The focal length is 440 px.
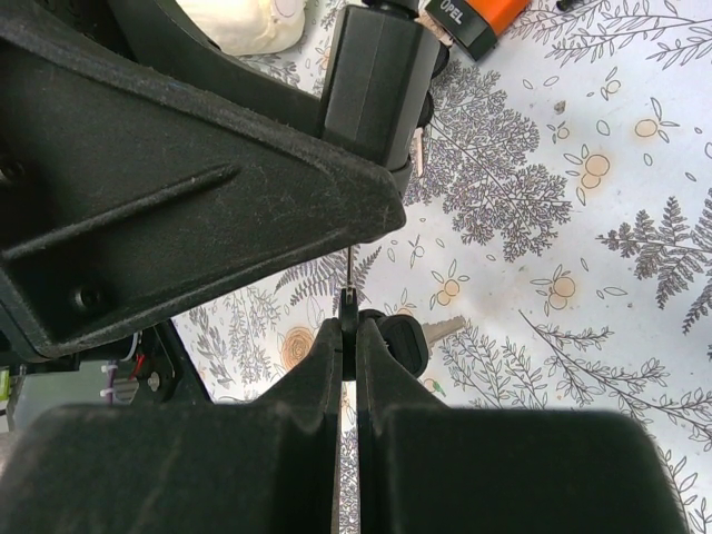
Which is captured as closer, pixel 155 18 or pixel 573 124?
pixel 155 18

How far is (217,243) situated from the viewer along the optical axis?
9.6 centimetres

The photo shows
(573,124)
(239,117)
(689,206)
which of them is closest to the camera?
(239,117)

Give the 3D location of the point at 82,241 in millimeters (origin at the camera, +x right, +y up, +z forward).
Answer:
(-60, 7, 95)

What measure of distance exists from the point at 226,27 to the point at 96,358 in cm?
35.5

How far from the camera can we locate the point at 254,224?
0.308 ft

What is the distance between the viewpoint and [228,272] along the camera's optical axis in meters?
0.096

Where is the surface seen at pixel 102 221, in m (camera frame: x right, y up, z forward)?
(-0.052, 0.010, 0.089)

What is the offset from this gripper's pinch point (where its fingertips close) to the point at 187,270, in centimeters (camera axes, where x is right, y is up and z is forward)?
(-3.7, 1.9, -5.1)

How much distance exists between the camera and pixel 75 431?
33 millimetres

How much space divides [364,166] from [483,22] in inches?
7.44

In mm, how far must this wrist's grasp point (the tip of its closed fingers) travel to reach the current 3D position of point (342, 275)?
160

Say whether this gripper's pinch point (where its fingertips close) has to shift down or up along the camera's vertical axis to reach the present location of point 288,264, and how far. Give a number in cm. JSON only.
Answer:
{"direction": "up", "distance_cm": 2.1}

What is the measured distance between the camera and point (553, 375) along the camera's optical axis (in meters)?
0.212

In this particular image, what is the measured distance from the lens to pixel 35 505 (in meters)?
0.030

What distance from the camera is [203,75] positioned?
0.147 meters

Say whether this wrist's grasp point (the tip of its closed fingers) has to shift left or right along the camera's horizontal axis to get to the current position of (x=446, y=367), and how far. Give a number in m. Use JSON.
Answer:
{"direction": "right", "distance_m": 0.053}

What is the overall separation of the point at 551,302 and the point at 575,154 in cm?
7.4

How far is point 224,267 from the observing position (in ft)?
0.320

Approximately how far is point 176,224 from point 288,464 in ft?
0.229

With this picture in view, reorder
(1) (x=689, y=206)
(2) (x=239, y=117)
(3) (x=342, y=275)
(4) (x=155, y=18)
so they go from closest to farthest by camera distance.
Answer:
(2) (x=239, y=117) < (4) (x=155, y=18) < (1) (x=689, y=206) < (3) (x=342, y=275)

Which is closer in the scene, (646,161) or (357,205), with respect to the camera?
(357,205)

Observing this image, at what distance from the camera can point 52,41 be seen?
76mm

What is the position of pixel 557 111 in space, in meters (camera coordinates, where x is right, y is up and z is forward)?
(0.103, 0.082, 0.221)

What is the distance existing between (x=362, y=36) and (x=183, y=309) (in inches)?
2.68

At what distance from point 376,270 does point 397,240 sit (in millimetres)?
25

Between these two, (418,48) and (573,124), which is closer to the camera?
(418,48)
